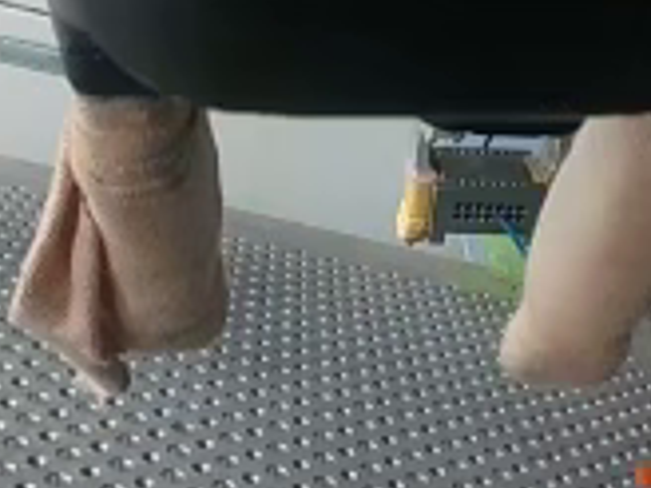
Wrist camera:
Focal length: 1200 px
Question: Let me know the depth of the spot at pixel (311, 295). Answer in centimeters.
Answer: I'd estimate 68.8 centimeters.

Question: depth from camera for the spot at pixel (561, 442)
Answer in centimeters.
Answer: The depth is 57.8 centimeters.

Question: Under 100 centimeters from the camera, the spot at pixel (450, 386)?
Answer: Yes

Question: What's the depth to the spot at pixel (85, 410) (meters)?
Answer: The spot at pixel (85, 410) sits about 0.491 meters away.

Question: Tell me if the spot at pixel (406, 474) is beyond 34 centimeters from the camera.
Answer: Yes

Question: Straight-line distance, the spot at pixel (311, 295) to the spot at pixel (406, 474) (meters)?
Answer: 0.199 meters

